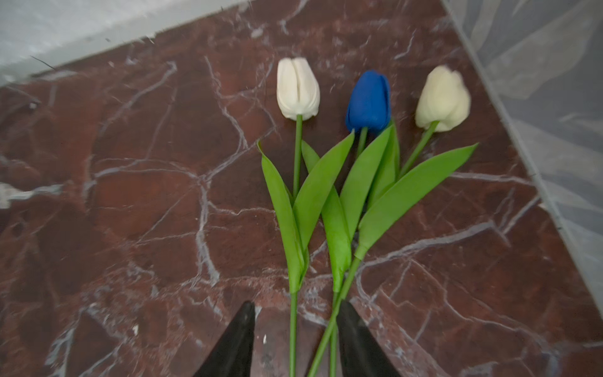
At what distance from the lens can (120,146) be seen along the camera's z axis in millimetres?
191

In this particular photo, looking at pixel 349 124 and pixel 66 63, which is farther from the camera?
pixel 66 63

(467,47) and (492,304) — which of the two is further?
(467,47)

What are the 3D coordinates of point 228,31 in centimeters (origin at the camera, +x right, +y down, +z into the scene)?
(-6.3, -14.4, 20.6)

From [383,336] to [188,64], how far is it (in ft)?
0.91

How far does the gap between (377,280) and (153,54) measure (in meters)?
0.28

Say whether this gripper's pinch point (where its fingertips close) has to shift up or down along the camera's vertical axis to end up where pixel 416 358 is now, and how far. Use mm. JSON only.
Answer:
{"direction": "down", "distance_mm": 68}

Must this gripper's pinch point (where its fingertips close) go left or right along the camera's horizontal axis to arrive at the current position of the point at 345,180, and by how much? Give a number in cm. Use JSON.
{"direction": "right", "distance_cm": 4.2}

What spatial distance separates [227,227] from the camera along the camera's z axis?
176 mm

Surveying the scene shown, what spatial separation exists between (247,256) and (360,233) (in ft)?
0.30

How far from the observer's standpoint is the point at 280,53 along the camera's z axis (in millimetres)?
200

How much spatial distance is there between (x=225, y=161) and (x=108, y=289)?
5.35 inches

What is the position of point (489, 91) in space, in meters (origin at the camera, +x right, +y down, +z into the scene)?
(0.176, -0.083, 0.190)

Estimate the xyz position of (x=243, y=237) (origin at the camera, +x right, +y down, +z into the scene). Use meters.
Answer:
(-0.042, 0.036, 0.175)

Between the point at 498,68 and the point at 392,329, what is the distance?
24.9 cm

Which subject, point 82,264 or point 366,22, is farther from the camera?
point 366,22

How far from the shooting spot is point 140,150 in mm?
189

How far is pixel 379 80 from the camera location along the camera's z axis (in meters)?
0.16

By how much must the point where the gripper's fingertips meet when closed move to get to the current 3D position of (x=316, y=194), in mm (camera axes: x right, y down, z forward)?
(18, -47, 62)

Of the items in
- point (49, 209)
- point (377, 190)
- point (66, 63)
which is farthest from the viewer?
point (66, 63)

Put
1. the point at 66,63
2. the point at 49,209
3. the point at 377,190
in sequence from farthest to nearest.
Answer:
1. the point at 66,63
2. the point at 49,209
3. the point at 377,190

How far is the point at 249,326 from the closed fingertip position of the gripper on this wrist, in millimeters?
22

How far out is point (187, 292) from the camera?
170 mm

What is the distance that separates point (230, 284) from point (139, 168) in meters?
0.12

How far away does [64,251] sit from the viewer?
17.9 cm

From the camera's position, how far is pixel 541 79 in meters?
0.20

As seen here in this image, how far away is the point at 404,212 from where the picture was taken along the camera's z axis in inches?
6.17
